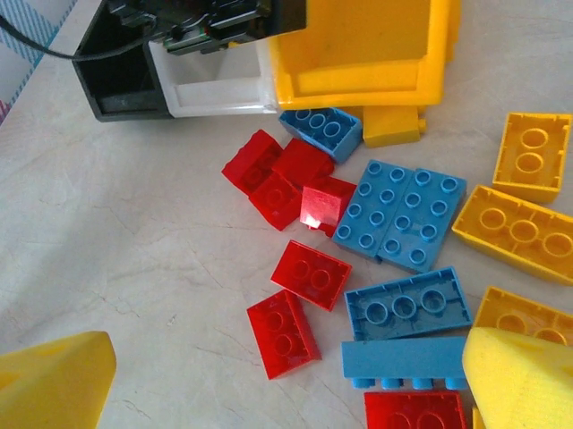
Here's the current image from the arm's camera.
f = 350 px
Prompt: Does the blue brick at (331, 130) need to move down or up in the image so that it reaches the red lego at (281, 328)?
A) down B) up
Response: A)

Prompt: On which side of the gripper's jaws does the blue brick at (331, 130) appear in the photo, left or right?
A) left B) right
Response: B)

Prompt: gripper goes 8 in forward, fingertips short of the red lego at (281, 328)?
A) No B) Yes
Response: A)

